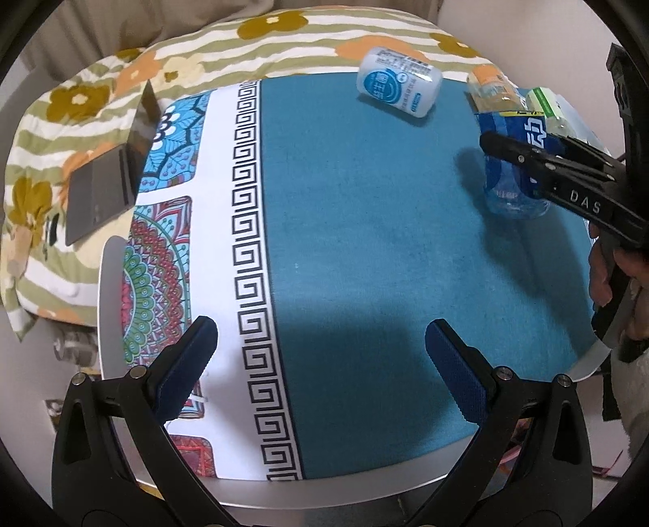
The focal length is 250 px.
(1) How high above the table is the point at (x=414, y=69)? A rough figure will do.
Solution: approximately 6 centimetres
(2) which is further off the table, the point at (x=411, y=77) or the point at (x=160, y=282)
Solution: the point at (x=411, y=77)
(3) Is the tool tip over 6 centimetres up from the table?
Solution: no
